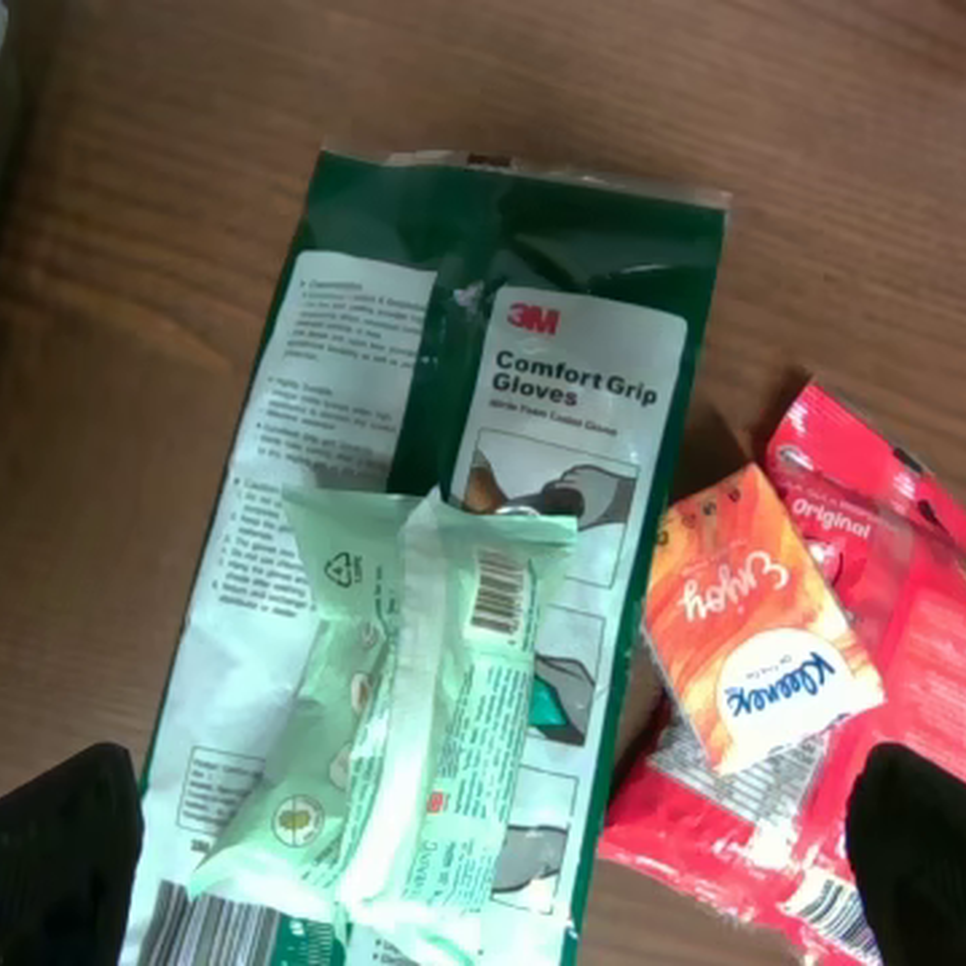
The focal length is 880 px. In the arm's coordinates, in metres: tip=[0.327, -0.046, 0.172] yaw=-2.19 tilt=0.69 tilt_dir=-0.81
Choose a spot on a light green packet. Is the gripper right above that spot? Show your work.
Light green packet: at (363, 833)
Going straight down, the gripper lands at: (401, 728)
Gap right in the image: about -0.009 m
Gap up in the image: about -0.026 m
Image right, in the arm's axes = (cos(yaw), sin(yaw)) = (cos(-2.19), sin(-2.19)) = (-0.580, -0.814)
Image up, in the arm's axes = (-sin(yaw), cos(yaw)) = (0.814, -0.580)
Move = gap right * image right + gap up * image up = -0.009 * (-0.580, -0.814) + (-0.026) * (0.814, -0.580) = (-0.016, 0.022) m
Goal = tip + move = (0.327, -0.046) + (-0.016, 0.022) = (0.311, -0.024) m
Distance to move = sqrt((-0.016)^2 + 0.022^2) = 0.027 m
Lined up (within 0.02 m)? 0.027 >= 0.02, so no
